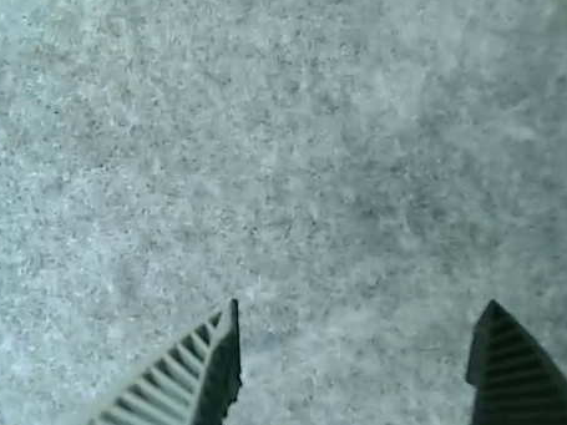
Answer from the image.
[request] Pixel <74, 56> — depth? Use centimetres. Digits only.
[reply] 18.9
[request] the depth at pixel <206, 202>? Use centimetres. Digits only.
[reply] 18.1
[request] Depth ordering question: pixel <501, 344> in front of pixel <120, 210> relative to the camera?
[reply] Yes
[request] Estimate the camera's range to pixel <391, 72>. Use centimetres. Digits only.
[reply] 16.8
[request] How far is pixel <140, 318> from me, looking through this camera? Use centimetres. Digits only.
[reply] 18.6
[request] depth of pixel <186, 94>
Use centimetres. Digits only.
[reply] 18.1
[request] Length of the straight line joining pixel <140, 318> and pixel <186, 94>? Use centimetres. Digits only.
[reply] 7.4
